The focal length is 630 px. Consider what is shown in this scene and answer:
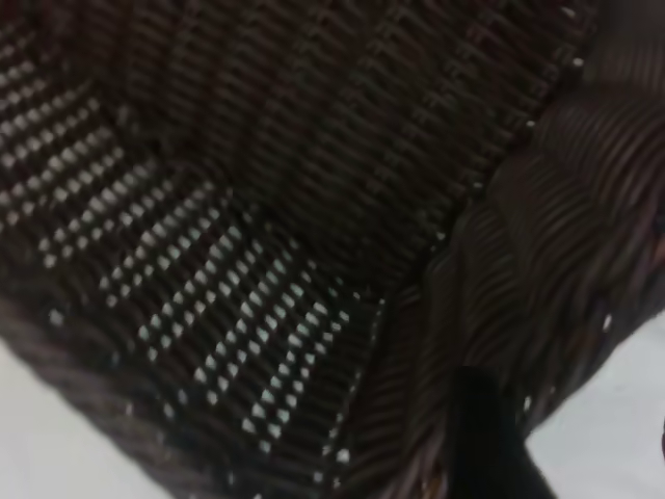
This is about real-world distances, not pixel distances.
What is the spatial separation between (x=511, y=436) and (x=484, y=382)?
0.020m

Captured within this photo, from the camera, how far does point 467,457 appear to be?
0.093 meters

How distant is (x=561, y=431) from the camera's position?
231 mm

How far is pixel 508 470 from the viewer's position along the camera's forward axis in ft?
0.291

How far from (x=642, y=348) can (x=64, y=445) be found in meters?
0.284

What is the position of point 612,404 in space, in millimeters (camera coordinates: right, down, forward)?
(99, 52, 221)

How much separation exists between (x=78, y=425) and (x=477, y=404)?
278mm

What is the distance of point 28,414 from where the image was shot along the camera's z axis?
34.3 centimetres

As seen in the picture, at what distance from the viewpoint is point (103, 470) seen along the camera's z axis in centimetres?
33.3

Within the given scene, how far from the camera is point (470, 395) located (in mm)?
112

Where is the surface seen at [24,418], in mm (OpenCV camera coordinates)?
(-163, 88, 344)

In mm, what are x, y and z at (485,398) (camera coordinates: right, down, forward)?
(28, 25, 111)

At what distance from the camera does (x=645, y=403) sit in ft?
0.711

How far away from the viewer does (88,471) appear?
0.338 m

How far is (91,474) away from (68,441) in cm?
2.2

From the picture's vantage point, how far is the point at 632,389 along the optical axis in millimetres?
217
